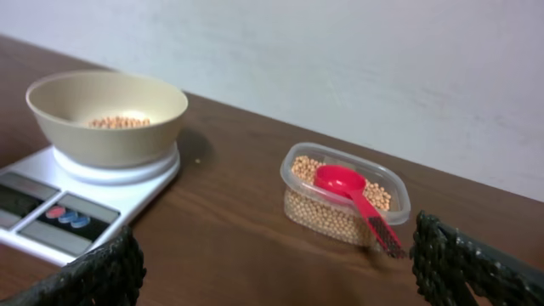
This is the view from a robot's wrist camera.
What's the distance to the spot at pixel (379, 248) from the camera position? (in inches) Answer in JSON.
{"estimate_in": 13.7}
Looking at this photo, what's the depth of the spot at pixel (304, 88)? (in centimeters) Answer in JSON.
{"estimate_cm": 59.4}
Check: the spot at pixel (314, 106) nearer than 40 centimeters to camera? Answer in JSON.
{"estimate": false}
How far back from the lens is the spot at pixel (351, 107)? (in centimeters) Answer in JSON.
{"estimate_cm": 59.1}
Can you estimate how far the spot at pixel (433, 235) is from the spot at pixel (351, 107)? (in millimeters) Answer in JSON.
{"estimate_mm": 539}
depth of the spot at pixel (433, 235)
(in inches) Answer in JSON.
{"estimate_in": 3.2}
